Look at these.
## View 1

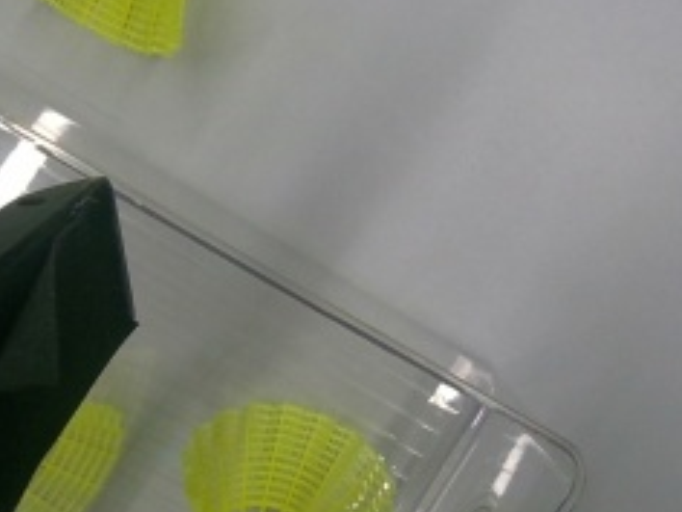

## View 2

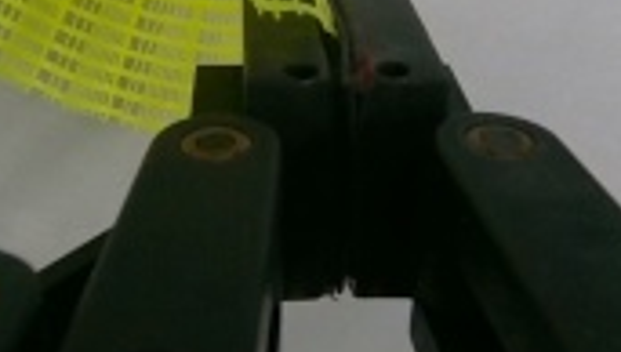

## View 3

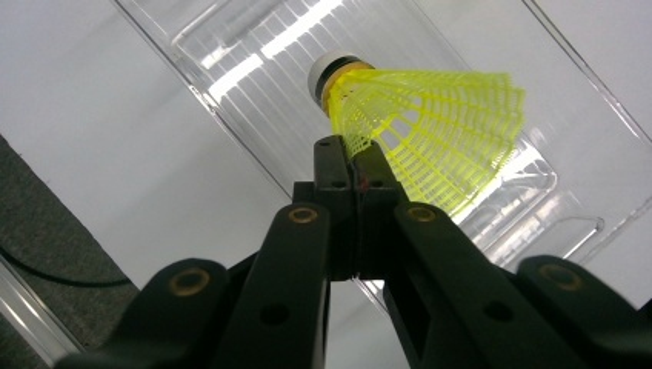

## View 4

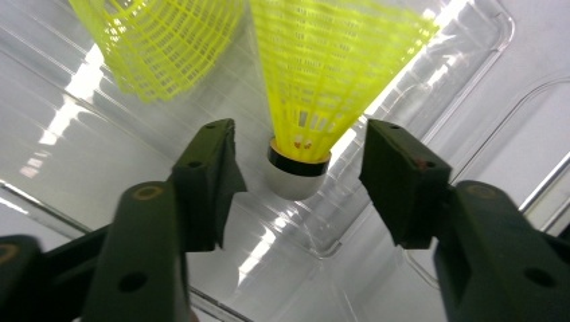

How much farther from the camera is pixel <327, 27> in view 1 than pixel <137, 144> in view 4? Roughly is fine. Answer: 3 inches
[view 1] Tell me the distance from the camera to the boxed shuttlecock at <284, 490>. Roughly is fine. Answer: 9 inches
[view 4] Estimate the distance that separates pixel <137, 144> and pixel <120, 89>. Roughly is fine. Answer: 1 inch
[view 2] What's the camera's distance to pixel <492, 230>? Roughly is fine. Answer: 3 inches
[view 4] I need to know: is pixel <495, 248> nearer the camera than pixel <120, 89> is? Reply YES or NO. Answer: YES
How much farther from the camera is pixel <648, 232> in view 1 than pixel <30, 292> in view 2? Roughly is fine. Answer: 6 inches
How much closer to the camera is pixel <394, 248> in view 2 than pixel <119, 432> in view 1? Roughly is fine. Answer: 5 inches
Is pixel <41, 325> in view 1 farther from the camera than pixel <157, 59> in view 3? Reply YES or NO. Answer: NO
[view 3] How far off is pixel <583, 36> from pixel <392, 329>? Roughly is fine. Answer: 10 inches
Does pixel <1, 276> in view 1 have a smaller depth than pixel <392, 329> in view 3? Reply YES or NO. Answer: YES
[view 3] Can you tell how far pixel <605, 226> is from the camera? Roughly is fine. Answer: 9 inches
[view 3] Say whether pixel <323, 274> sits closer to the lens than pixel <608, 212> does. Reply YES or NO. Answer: YES
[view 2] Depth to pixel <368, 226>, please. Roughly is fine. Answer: 4 inches
